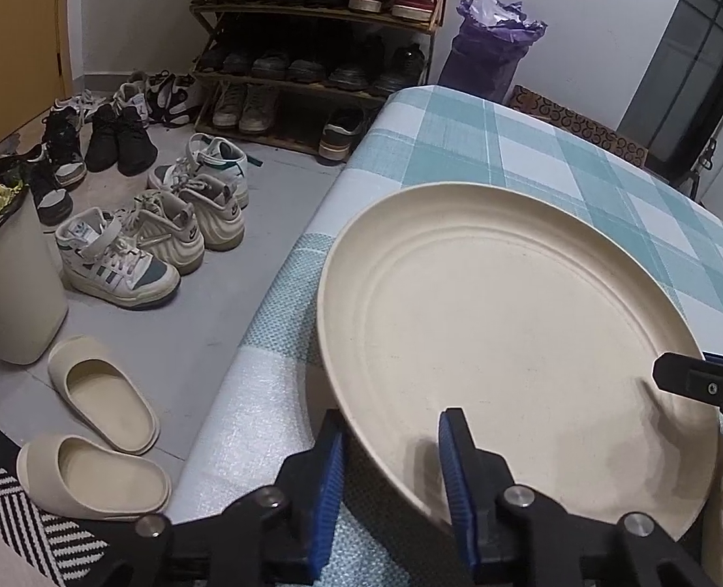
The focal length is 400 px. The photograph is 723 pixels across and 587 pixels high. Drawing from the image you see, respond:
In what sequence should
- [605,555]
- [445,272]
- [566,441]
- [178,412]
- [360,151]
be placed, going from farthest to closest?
[178,412] > [360,151] > [445,272] > [566,441] > [605,555]

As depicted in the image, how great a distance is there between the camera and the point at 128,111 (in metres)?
0.974

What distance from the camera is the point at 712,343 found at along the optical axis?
0.208 meters

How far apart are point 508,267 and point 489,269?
0.48 inches

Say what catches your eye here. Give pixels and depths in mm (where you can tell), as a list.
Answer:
- shoe rack (320,8): 796 mm
- stuffed purple bag (493,44): 701 mm
- large cream plate (503,334): 169 mm
- cream waste bin (4,285)

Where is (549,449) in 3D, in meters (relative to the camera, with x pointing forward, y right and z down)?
(0.134, 0.072, 0.060)

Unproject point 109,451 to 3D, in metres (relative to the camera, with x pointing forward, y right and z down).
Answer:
(0.465, -0.371, 0.219)

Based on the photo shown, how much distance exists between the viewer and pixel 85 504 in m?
0.390

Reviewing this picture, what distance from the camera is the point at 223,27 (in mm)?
981

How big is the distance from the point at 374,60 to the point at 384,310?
1.016 metres

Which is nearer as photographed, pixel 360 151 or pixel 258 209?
pixel 360 151

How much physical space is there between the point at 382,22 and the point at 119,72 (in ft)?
4.055

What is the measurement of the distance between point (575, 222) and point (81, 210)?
1035 millimetres

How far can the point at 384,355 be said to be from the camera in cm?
14.9

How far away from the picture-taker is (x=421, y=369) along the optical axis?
149mm

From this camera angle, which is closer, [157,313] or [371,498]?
[371,498]

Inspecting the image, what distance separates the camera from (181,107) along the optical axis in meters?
1.094

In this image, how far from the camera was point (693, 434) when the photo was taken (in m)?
0.132
